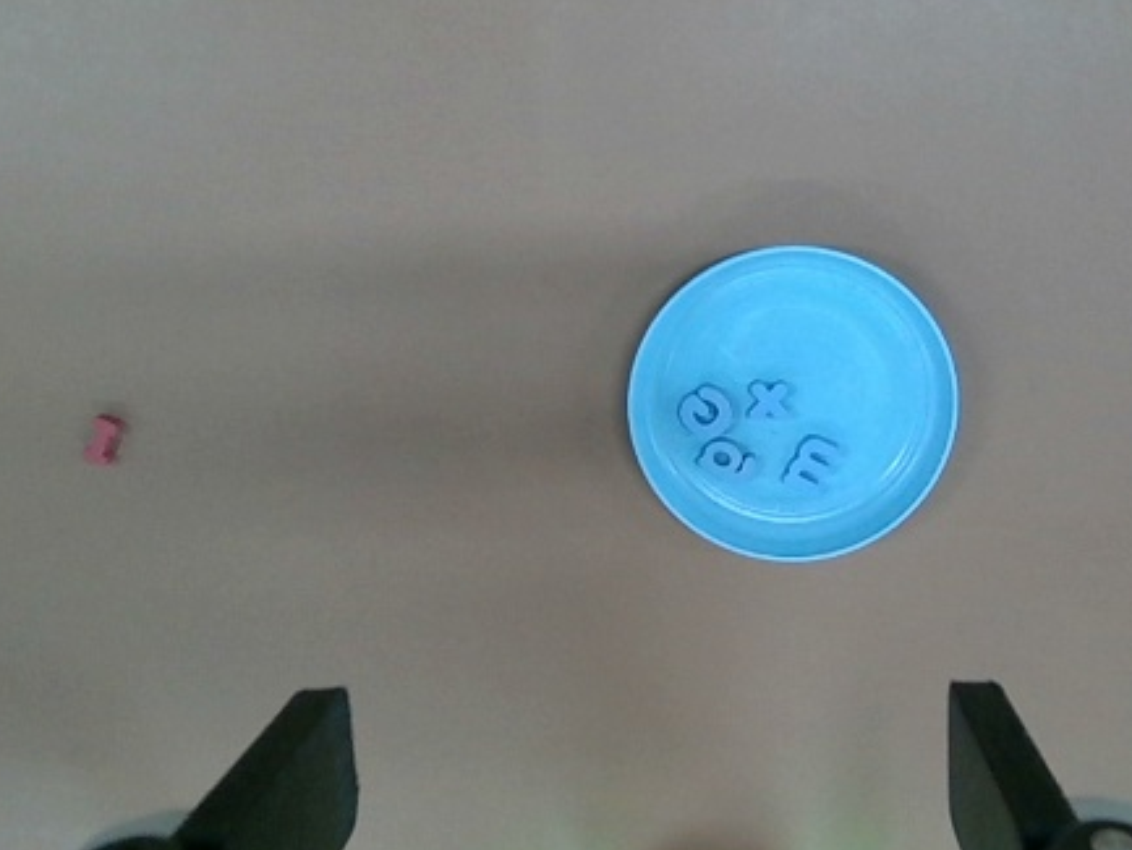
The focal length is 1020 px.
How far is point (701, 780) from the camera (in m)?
0.696
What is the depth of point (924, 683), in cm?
67.2
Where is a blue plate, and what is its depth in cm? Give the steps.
Position in the image: (796, 393)
Edge pixels: (647, 477), (939, 331)
Span in pixels = sqrt((939 - 647)^2 + (477 - 331)^2) = 326 px
Real span: about 19.7 cm
Distance = focal length * real span / span in pixels = 1020 * 19.7 / 326 = 61.6 cm
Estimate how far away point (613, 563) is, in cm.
65.9
